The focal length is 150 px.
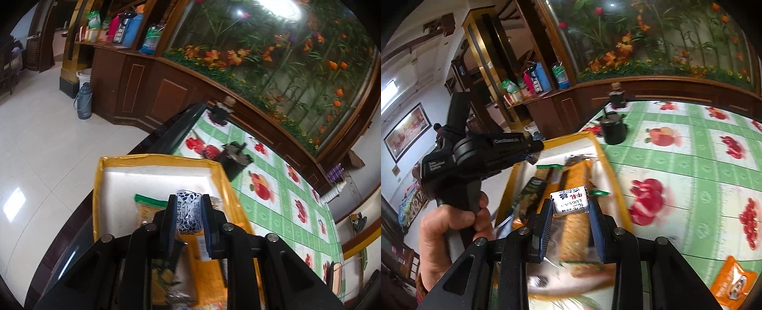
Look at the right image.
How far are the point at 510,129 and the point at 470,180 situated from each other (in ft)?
7.744

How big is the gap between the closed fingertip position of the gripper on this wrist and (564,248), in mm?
61

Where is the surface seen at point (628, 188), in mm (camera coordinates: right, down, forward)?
(99, 40, 228)

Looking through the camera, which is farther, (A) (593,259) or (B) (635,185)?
(B) (635,185)

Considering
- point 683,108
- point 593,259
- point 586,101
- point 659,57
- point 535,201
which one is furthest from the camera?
point 586,101

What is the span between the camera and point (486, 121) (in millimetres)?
3132

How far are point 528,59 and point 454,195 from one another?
6.516 feet

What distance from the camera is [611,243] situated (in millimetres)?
70

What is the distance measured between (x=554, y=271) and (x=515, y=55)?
2.407m

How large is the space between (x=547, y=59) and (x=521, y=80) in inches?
26.65

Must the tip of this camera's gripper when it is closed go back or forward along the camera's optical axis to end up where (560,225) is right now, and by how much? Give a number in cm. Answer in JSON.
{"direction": "forward", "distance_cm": 4.5}

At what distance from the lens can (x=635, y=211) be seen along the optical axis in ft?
0.633

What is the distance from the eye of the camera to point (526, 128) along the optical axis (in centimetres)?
199.9

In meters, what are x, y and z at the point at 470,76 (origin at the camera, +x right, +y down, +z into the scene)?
(-2.445, -2.175, 2.526)

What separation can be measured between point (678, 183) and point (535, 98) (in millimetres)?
1524

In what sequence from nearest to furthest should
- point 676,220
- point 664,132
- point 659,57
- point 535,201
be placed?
point 676,220 < point 535,201 < point 664,132 < point 659,57

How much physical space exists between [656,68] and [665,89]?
18.4cm

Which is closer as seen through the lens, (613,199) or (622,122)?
(613,199)

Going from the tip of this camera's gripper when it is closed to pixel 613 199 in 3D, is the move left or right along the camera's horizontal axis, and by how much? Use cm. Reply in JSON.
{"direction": "right", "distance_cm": 6.0}

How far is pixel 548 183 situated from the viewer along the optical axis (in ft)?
0.766

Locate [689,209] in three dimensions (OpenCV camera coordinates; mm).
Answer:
(177, 66, 154)

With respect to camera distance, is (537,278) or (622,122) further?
(622,122)

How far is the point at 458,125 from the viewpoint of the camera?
0.380 feet

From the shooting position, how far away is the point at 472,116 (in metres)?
3.221

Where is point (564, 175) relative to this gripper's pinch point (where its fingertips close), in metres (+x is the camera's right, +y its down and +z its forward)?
(-0.008, -0.019, 0.093)

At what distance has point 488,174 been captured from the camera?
0.149 meters

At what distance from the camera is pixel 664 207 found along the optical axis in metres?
0.178
